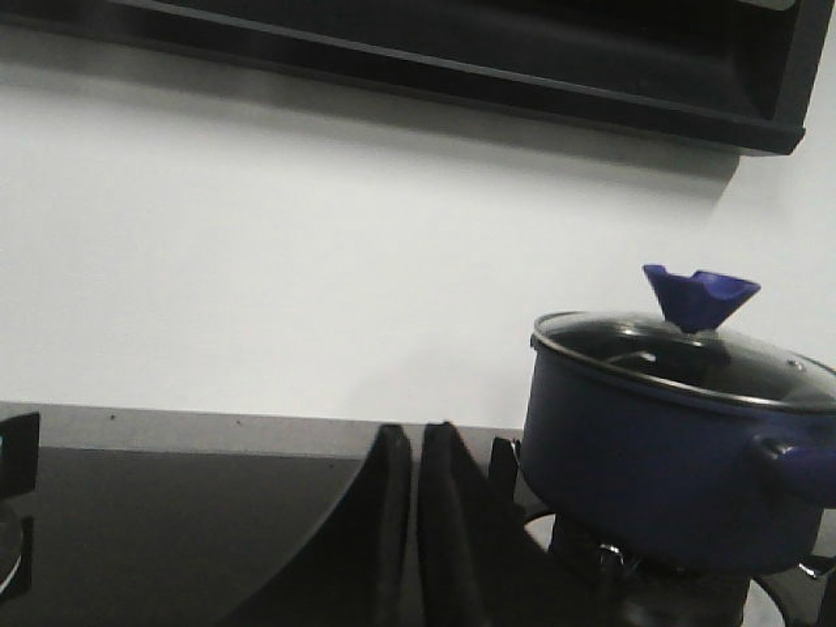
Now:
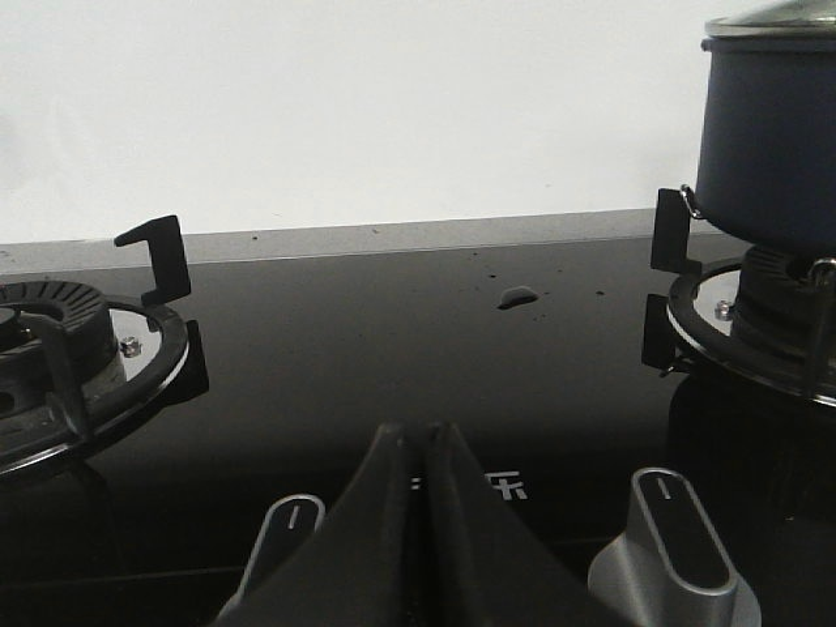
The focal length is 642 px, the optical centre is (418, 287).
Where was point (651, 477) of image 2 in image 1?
out of view
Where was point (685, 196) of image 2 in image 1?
[514, 448]
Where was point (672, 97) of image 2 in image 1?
[518, 336]
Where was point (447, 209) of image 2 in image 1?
[312, 407]
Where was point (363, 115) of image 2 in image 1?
[247, 313]
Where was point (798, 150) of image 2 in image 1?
[592, 452]
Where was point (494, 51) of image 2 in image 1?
[374, 277]
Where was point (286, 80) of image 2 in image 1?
[178, 273]
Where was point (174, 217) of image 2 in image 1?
[36, 415]
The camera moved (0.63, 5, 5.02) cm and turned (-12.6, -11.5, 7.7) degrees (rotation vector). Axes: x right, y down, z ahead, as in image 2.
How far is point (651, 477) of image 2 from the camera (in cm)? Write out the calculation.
Match in image 1: out of view, so can't triangulate
Depth by eye ~ 18.0 cm
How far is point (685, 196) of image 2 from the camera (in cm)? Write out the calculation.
Match in image 1: (514, 448)
Lens distortion: small
Without the rotation = (514, 448) rotated by (12.6, 11.5, -7.7) degrees = (659, 285)
Shift in y = 285 - 196 = 89 px
Pixels from centre = 285 - 287 = -2 px
Depth = (focal length * move down - pixels from centre * move ahead) / shift = (642 * 5 - (-2) * 5.02) / 89 = (3210 - (-10.04)) / 89 = 3220.04 / 89 = 36.2 cm
